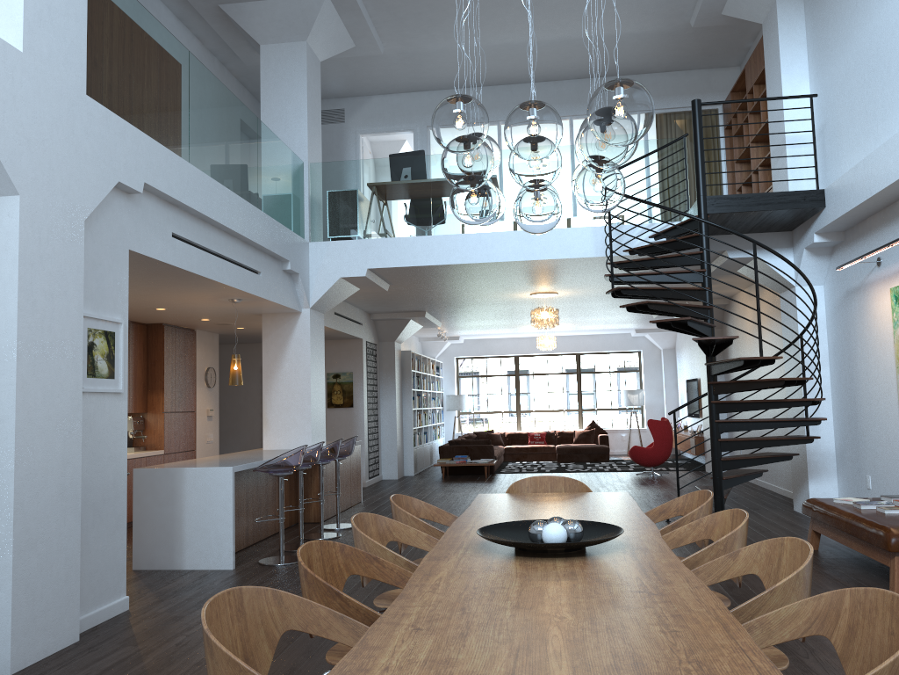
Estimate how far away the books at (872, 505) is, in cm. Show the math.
Edge pixels: (854, 506), (894, 504)
Physical span ≈ 31.4 cm
Span in pixels = √((894 - 854)² + (506 - 504)²) = 40 px
Focal length ≈ 780 px
Depth = focal length × physical span / span in pixels = 780 × 31.4 / 40 = 612.3 cm
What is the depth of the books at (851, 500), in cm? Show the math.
Edge pixels: (833, 499), (869, 502)
Physical span ≈ 29.6 cm
Span in pixels = √((869 - 833)² + (502 - 499)²) = 36 px
Depth = focal length × physical span / span in pixels = 780 × 29.6 / 36 = 641.3 cm
